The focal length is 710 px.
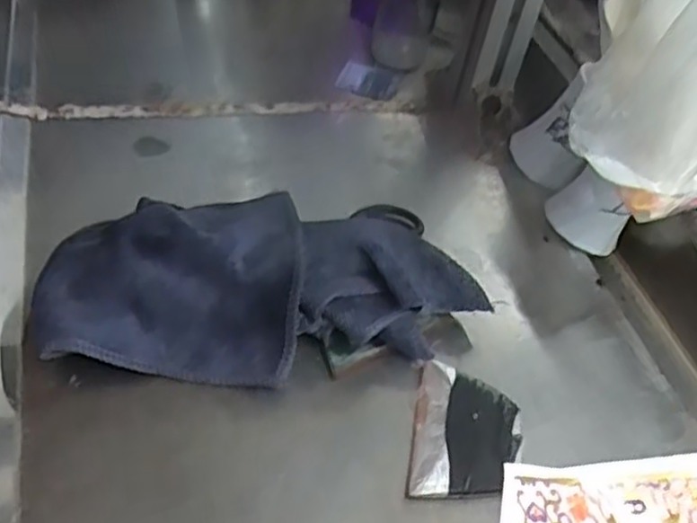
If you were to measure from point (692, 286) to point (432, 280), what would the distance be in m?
0.20

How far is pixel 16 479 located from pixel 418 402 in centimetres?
21.0

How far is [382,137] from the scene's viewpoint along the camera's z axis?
587 millimetres

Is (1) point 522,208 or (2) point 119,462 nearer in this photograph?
(2) point 119,462

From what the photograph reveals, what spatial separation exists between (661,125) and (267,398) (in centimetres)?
23.6

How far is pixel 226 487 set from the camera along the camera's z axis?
34.6 centimetres

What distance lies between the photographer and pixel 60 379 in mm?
378

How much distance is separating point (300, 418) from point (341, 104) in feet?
1.01

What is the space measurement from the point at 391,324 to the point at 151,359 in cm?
13.5

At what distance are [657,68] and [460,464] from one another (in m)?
0.22

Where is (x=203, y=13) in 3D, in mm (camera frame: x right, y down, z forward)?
(-179, -306, 871)

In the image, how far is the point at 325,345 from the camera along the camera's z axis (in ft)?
1.35

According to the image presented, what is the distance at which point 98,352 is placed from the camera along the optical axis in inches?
14.80

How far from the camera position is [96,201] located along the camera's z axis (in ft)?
1.82

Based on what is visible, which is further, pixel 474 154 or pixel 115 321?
pixel 474 154

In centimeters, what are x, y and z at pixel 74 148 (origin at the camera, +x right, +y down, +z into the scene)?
(-20.7, -8.5, 53.5)

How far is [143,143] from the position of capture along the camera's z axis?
53.3 cm

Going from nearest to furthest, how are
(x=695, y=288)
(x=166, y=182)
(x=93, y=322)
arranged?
(x=93, y=322) < (x=695, y=288) < (x=166, y=182)

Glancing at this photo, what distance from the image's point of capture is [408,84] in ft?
2.13

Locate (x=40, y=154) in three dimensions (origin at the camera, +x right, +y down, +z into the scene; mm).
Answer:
(-231, -81, 531)

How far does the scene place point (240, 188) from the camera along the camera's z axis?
20.28 inches

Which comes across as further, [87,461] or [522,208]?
[522,208]

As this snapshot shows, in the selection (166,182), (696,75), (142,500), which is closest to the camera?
(696,75)
